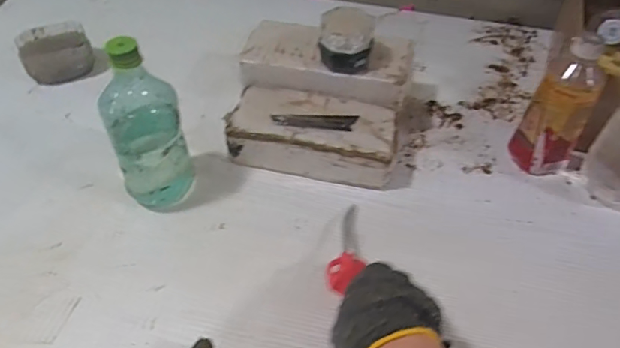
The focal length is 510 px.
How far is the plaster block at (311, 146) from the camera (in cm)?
65.1
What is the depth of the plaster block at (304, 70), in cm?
68.5
